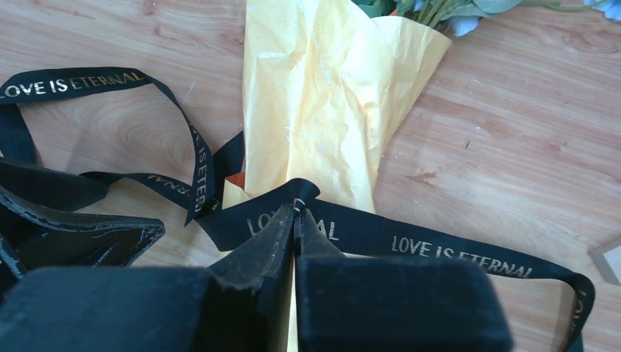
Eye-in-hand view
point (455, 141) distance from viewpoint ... 25.5 cm
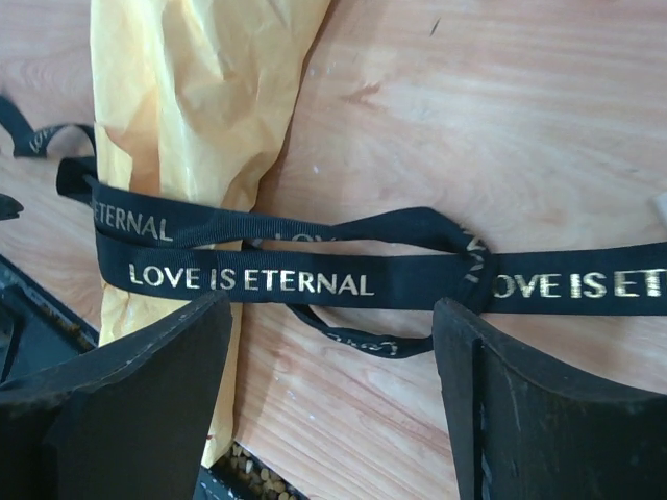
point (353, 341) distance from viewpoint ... 21.2 cm
